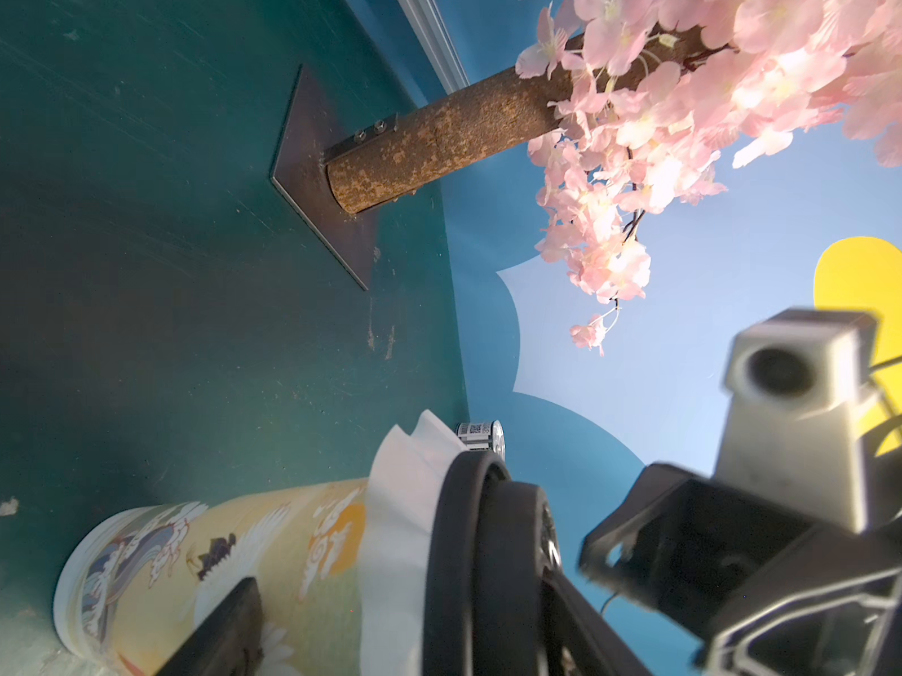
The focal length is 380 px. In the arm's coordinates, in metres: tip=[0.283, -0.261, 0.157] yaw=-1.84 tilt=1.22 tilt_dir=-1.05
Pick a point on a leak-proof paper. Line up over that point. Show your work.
Leak-proof paper: pixel (397, 528)
Where the gripper would land: (146, 533)
Error right in the image ≈ -0.017 m (measured in the arm's xy plane; from this camera angle, the point appears right of the landing spot)
Error up in the image ≈ 0.012 m
Image right, in the arm's axes = (cos(yaw), sin(yaw)) = (cos(-1.84), sin(-1.84)) = (-0.266, -0.964)
Image up, in the arm's axes = (-sin(yaw), cos(yaw)) = (0.964, -0.266)
Move = error right * image right + error up * image up = -0.017 * (-0.266, -0.964) + 0.012 * (0.964, -0.266) = (0.016, 0.013) m
New position = tip + move = (0.283, -0.261) + (0.016, 0.013) = (0.299, -0.248) m
Distance to move = sqrt(0.016^2 + 0.013^2) = 0.021 m
Already lined up (within 0.02 m)? 0.021 >= 0.02, so no
